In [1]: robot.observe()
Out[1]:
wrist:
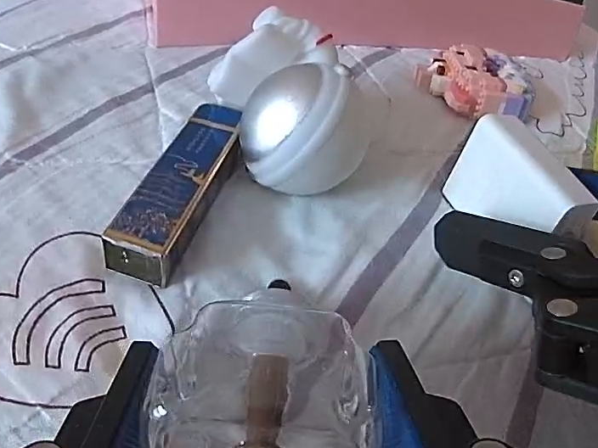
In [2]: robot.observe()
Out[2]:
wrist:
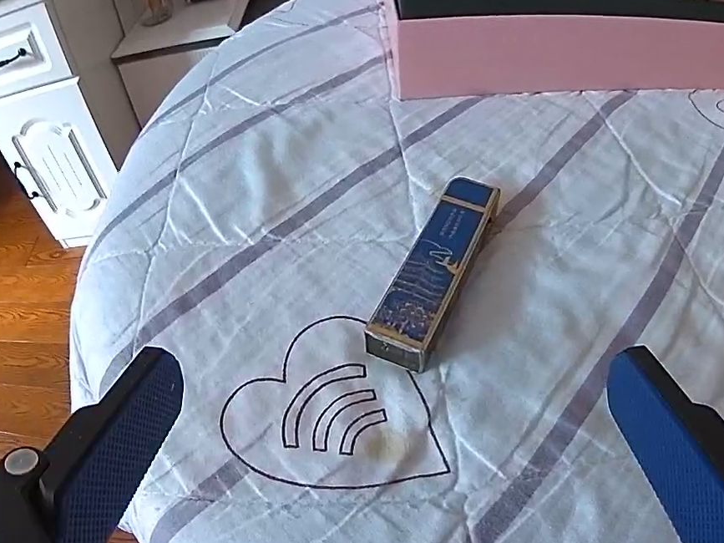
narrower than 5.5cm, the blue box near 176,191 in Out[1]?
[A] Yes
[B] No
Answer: [A] Yes
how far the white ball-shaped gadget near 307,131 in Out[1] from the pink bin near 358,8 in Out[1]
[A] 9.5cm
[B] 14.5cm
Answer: [B] 14.5cm
